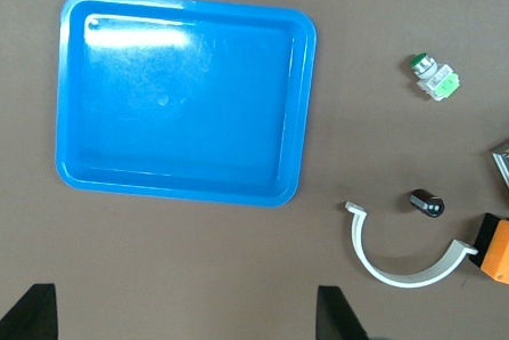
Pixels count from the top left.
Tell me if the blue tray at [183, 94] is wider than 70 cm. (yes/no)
no
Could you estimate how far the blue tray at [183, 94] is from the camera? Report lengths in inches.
Close to 24.0 in.
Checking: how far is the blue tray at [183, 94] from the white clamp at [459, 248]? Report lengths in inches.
Straight line: 17.7 in.
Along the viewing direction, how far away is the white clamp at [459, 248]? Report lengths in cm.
It's about 62.9 cm away.
